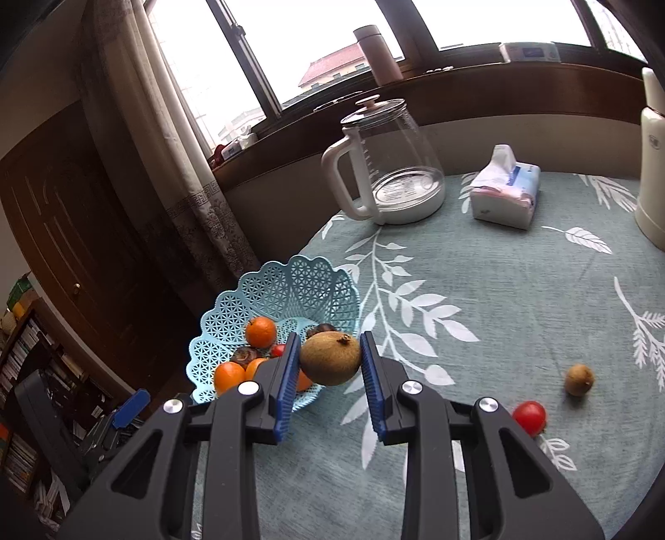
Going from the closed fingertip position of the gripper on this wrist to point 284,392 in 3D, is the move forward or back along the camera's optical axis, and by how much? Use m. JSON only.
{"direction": "back", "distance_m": 0.050}

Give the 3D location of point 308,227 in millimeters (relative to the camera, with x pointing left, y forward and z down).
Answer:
(77, 877, -164)

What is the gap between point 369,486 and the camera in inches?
5.76

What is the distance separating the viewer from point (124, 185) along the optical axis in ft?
3.382

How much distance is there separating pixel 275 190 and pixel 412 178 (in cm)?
57.9

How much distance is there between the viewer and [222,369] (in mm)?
237

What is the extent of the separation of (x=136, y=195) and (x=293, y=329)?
1362mm

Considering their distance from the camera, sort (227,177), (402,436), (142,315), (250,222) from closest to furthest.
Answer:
(402,436), (227,177), (250,222), (142,315)

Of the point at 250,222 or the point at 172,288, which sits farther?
the point at 172,288

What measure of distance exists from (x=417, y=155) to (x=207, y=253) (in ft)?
3.279

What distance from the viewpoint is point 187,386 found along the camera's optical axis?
136.4cm

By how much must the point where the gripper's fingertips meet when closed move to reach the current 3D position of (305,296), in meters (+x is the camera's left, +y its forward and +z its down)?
(0.034, 0.199, -0.008)

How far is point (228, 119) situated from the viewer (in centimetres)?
88.1

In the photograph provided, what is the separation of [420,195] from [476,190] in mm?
98

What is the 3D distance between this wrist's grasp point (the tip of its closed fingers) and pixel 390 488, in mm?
134

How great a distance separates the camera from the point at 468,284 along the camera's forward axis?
253mm

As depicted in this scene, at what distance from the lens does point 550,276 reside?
20.1cm

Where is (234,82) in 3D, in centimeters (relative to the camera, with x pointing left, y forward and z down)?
(37.5, 73.7, -74.8)

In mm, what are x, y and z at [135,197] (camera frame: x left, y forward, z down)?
(1078, 1067, -423)

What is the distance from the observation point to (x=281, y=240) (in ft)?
3.285

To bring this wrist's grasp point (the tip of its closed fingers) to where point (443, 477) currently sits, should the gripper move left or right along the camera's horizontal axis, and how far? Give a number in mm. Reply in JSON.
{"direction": "right", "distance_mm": 25}

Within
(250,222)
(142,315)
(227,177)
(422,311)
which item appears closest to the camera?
(422,311)

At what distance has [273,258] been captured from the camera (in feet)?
3.641

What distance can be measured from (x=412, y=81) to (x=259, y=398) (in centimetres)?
60.9

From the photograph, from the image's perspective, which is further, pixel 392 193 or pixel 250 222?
pixel 250 222

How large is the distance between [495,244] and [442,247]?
0.242ft

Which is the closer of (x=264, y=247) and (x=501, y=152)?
(x=501, y=152)
